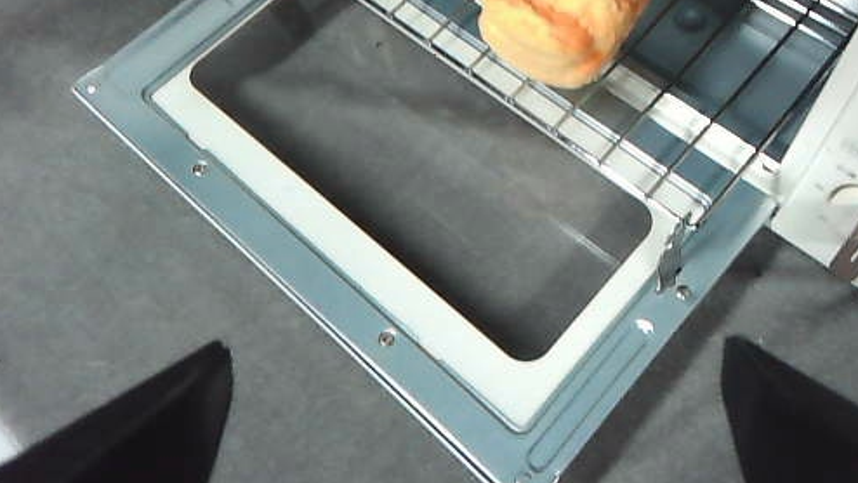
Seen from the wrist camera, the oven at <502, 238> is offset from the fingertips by 13 mm to the right.
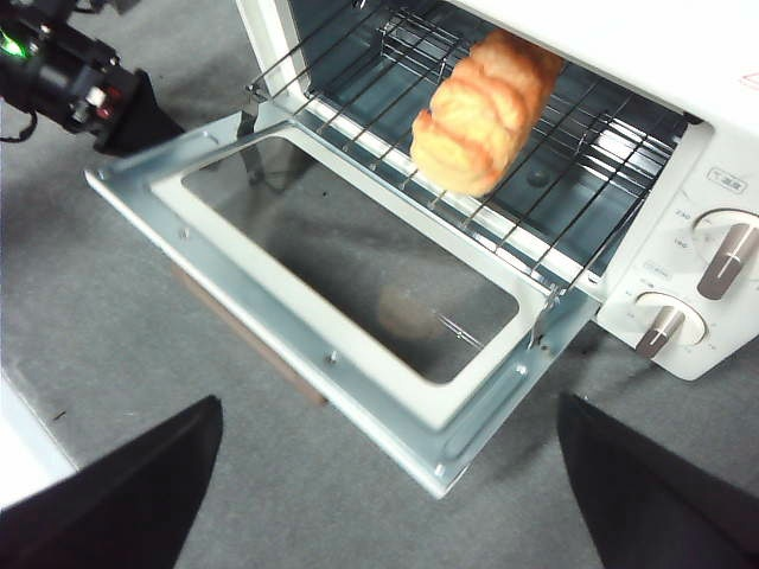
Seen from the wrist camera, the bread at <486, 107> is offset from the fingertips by 55 mm to the right.
